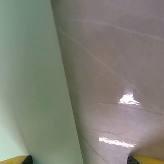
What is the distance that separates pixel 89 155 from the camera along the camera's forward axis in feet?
0.32

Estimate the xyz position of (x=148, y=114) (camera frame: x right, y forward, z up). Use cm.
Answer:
(2.6, 7.3, -1.3)

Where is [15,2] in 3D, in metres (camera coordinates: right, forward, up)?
(-0.025, 0.071, 0.030)

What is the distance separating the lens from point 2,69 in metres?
0.09

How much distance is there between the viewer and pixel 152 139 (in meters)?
0.08

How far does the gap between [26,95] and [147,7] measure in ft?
0.22

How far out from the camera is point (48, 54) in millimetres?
77

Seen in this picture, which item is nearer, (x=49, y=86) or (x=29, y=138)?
(x=49, y=86)

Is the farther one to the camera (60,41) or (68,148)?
(68,148)

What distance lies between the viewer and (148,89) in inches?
2.66

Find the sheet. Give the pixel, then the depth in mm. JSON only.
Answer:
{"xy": [0, 66], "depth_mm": 91}

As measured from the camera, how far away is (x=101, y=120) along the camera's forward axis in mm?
83

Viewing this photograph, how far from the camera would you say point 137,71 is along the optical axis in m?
0.07

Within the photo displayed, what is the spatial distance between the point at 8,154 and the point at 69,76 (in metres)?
0.09

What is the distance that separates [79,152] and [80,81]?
46mm

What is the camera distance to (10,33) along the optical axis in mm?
79

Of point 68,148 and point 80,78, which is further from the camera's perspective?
point 68,148
